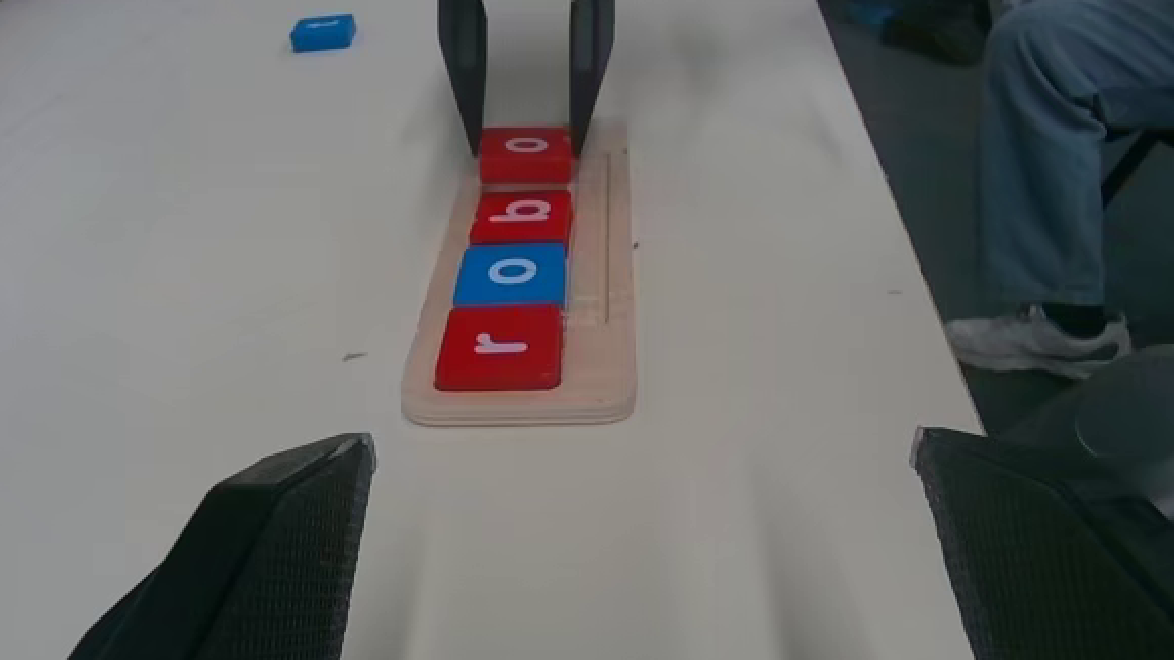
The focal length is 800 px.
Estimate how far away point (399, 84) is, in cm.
38.8
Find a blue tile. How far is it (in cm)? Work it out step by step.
Pixel: (322, 31)
Edge pixels: (289, 37), (356, 29)
Size in pixels = sqrt((356 - 289)^2 + (37 - 29)^2) = 67 px
Actual size ≈ 3.6 cm
Distance from the camera = focal length * actual size / size in pixels = 800 * 3.6 / 67 = 43.0 cm
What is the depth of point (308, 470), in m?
0.09
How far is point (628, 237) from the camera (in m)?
0.27
